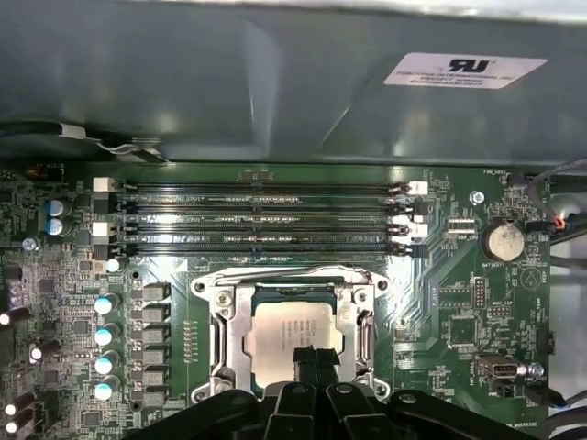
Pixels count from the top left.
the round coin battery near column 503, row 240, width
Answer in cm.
2.4

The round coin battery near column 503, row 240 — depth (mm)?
192

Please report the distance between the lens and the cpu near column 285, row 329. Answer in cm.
18.1

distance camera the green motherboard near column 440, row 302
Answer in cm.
19.6

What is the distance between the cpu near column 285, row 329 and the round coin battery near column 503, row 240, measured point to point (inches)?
4.9

